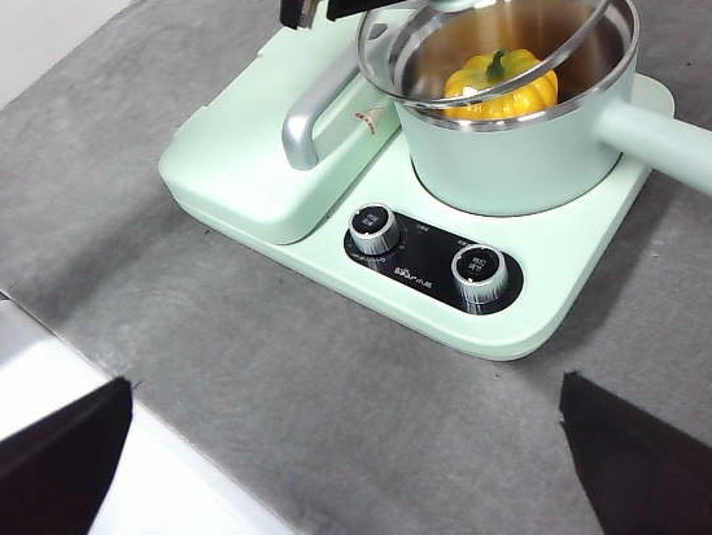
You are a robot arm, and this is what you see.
Give me the range from the camera to the point at (671, 420). Round it. 35 centimetres.
Say the depth of the point at (309, 269). Round it. 44 centimetres.
How much distance separates the camera from the point at (527, 331)? Round it. 35 centimetres.
What's the z-distance of the point at (379, 181) from the camera? Round it. 46 centimetres.
At what distance from the camera does the point at (59, 214) appear? Round it. 64 centimetres.
Need depth of the point at (302, 129) from the camera. Round it. 42 centimetres.
Compute the depth of the point at (136, 534) in camera coordinates. Round it. 40 centimetres.
